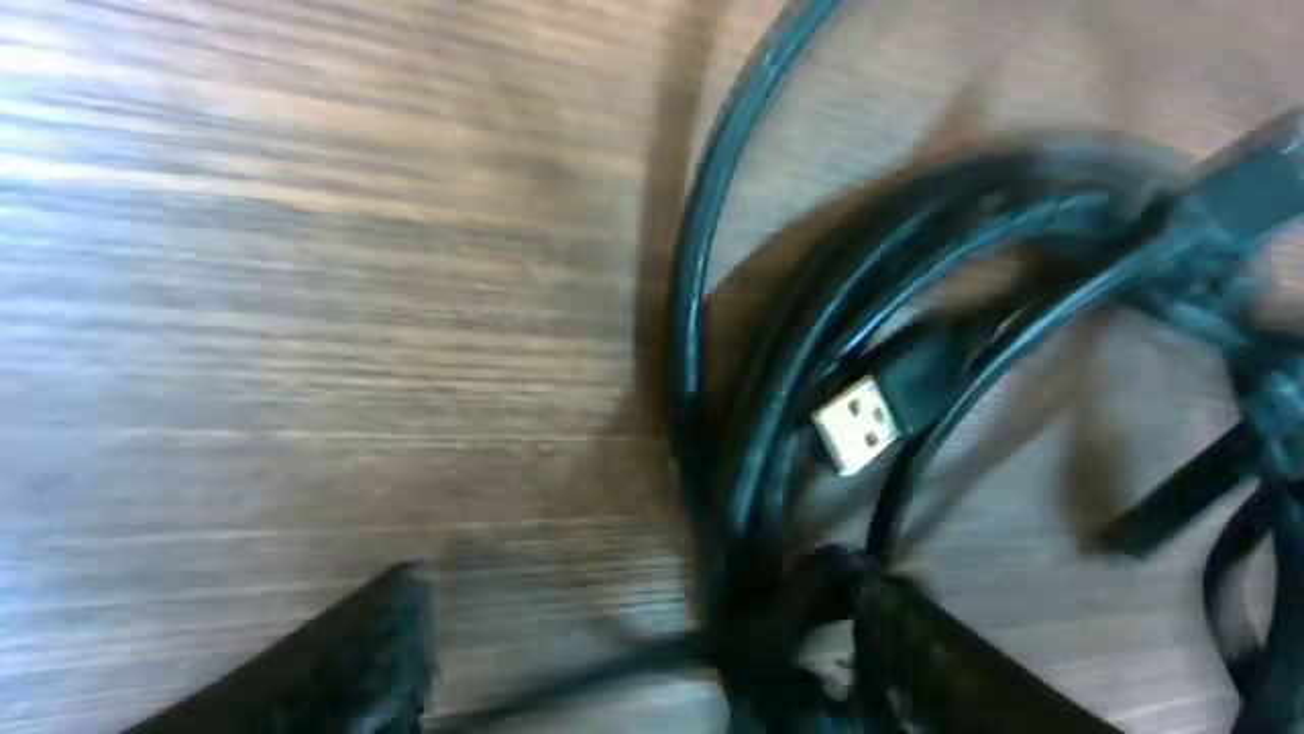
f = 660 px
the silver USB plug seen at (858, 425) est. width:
0.013 m
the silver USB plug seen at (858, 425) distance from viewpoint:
0.113 m
